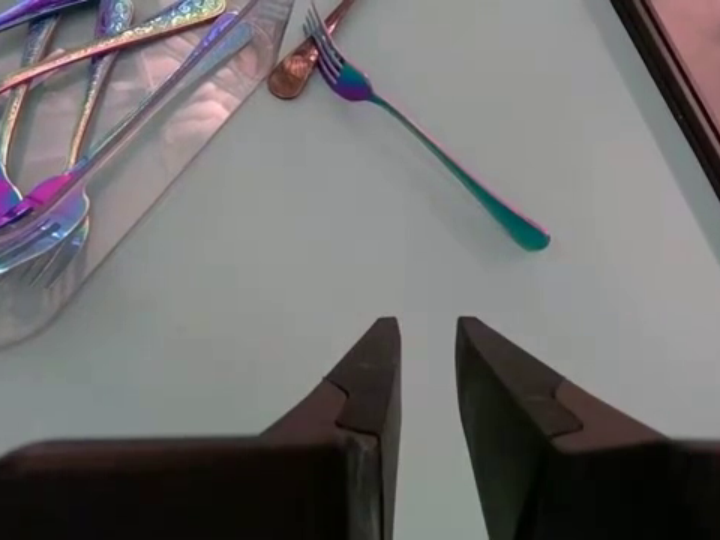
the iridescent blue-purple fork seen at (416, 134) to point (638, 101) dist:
19.6 centimetres
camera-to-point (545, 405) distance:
6.6 centimetres
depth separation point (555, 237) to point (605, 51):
6.8 centimetres
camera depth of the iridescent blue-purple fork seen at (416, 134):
30.7 centimetres
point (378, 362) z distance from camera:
8.2 centimetres
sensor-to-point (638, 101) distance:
36.8 centimetres
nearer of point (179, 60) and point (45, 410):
point (45, 410)
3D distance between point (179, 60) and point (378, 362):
26.1 centimetres
